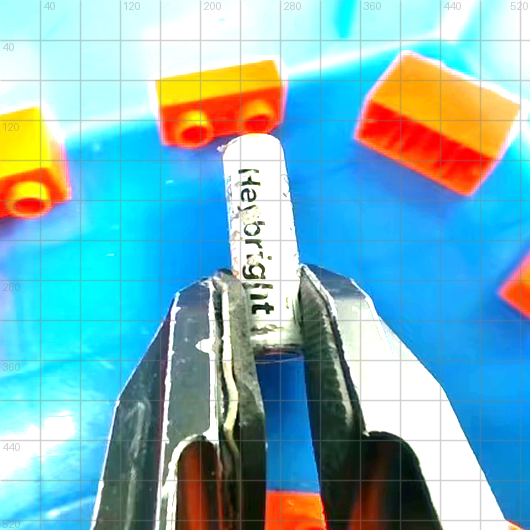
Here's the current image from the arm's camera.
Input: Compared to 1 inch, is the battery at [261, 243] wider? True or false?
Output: false
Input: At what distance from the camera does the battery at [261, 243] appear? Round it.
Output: 4 inches
